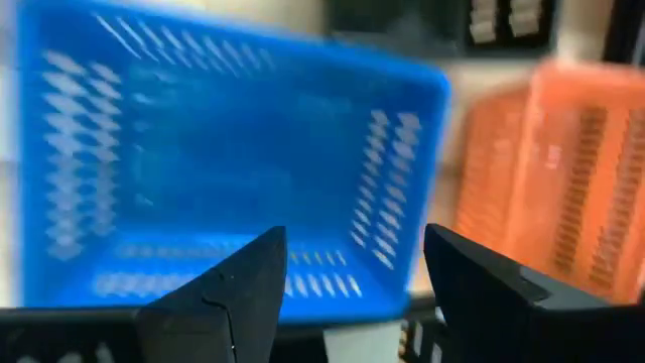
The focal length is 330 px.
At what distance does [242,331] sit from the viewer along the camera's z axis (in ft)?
0.211

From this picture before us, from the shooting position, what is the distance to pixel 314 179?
0.195 metres

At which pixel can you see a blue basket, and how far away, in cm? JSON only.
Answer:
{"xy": [237, 171], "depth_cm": 18.1}

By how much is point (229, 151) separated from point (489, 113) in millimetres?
156

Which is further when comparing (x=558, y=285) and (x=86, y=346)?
(x=558, y=285)

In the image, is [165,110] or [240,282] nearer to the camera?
[240,282]

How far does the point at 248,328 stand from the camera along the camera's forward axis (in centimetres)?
6.8

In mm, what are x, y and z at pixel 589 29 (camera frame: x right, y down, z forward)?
(178, -106, 223)

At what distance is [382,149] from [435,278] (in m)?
0.114

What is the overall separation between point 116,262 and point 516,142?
223mm

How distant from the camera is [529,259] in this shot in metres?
0.254

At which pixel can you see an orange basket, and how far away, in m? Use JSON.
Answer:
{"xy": [539, 192], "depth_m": 0.239}

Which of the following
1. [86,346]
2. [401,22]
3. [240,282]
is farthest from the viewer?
[401,22]

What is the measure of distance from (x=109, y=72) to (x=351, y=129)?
4.94 inches

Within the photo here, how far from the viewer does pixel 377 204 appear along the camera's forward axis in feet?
0.666

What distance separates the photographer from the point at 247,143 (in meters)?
0.179

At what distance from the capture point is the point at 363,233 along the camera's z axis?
0.693 ft

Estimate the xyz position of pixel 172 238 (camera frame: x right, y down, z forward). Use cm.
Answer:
(-8.7, 3.0, 18.0)

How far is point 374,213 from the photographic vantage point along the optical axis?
0.205 metres
